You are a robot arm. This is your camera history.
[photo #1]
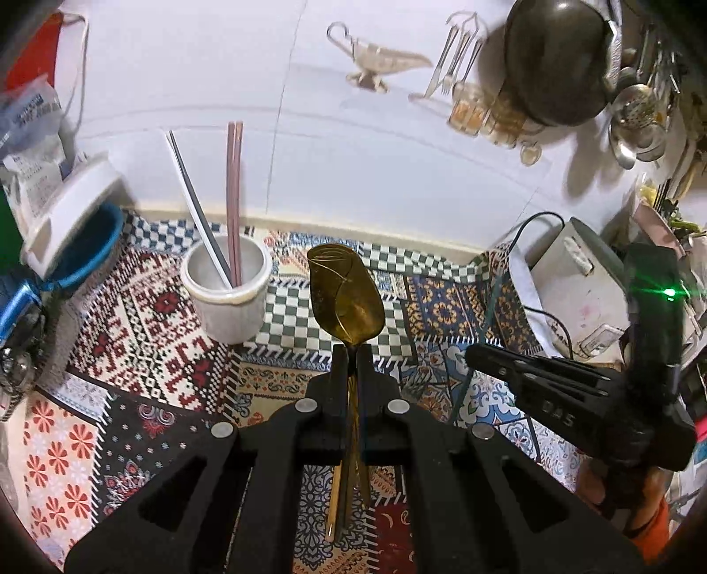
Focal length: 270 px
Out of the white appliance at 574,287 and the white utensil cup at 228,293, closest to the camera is the white utensil cup.
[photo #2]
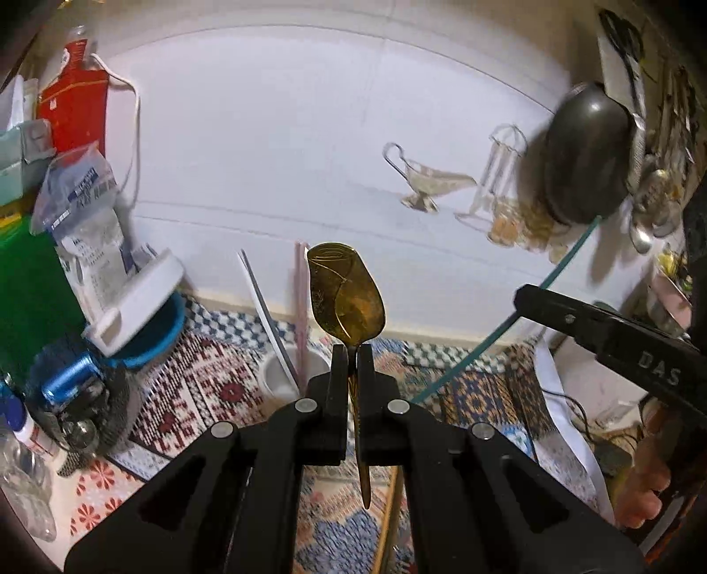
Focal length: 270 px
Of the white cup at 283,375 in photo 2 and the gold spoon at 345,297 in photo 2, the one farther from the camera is the white cup.
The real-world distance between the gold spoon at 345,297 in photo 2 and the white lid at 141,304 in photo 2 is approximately 27 cm.
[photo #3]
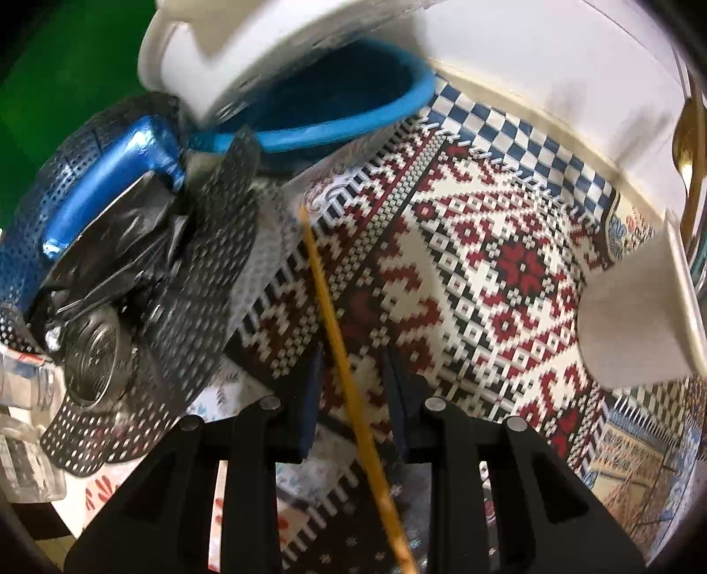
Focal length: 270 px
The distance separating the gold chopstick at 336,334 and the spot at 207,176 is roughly 10 cm.
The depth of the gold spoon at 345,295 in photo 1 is 12 cm.
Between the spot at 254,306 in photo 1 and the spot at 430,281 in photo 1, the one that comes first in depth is the spot at 254,306 in photo 1.
